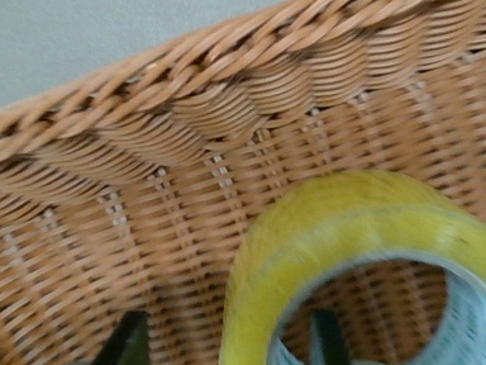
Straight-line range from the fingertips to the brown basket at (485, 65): 5.5 inches.
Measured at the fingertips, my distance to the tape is 2.3 inches.
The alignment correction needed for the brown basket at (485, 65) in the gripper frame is 3.9 inches right and 3.6 inches up.
